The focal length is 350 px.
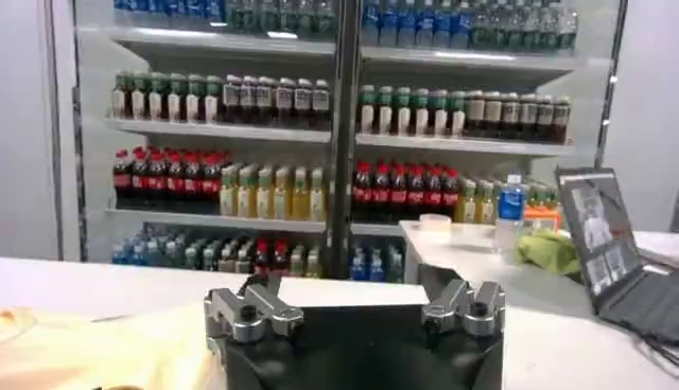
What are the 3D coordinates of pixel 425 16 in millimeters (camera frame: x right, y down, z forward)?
(327, -736, 1387)

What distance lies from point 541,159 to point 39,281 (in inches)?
74.95

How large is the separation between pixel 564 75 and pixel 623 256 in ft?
3.964

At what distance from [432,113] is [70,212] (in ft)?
6.813

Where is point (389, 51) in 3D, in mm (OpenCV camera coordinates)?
(179, -582, 1356)

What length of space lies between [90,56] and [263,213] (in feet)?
2.830

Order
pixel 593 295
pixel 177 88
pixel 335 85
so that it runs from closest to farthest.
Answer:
pixel 593 295, pixel 335 85, pixel 177 88

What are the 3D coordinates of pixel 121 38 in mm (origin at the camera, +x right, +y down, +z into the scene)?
(-869, -638, 1360)

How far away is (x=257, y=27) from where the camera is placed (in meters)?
1.382

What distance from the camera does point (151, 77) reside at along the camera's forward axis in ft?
4.529

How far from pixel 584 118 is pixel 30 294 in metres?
1.919

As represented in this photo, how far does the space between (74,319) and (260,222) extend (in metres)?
0.922

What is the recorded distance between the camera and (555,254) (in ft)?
2.631

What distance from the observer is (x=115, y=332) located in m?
0.442

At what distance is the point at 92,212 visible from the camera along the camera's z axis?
135.3cm

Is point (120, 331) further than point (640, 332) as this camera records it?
No

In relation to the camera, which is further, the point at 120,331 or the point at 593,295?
the point at 593,295

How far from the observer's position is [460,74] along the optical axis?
1.547m

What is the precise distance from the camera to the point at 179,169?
4.602ft

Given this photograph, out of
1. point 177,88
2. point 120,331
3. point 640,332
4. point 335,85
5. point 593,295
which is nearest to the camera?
point 120,331

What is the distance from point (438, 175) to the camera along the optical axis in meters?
1.447

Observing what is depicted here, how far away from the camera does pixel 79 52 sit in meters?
1.243

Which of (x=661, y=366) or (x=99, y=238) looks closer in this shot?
(x=661, y=366)
